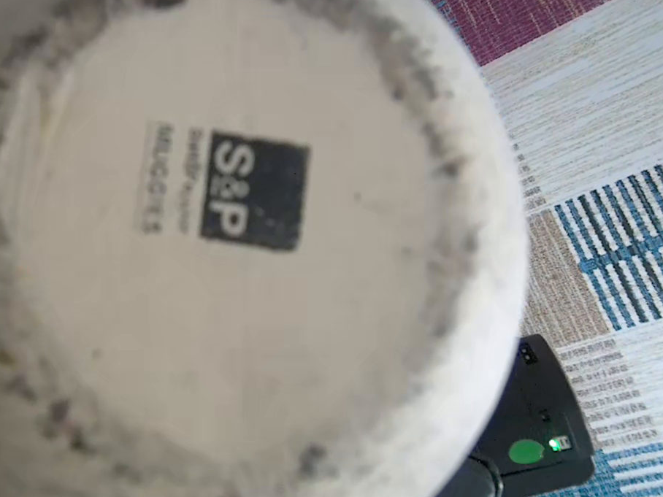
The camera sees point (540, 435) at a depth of 25.8 cm.
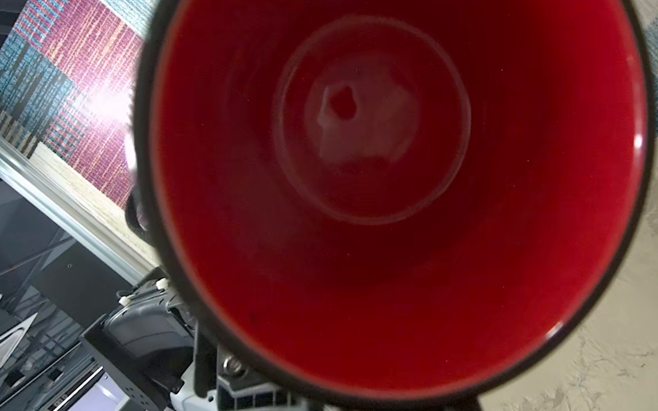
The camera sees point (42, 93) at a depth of 79.3 cm.
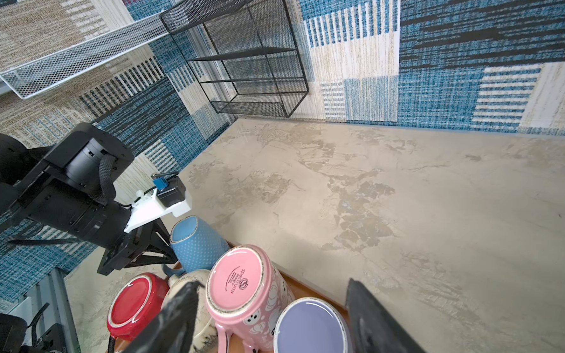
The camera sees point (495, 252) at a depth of 29.6 cm.
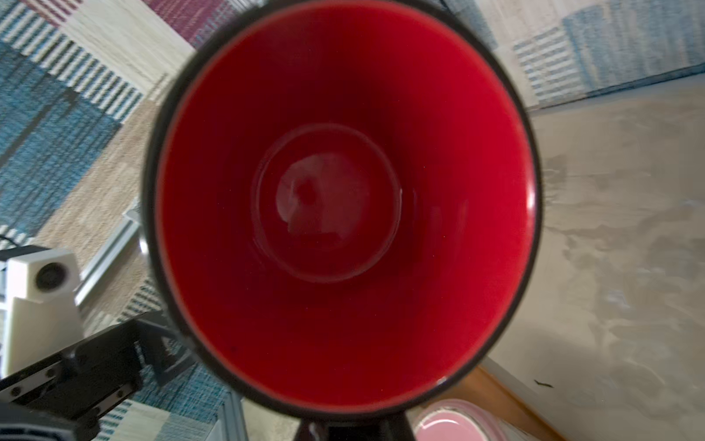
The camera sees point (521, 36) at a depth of 42.3 cm.
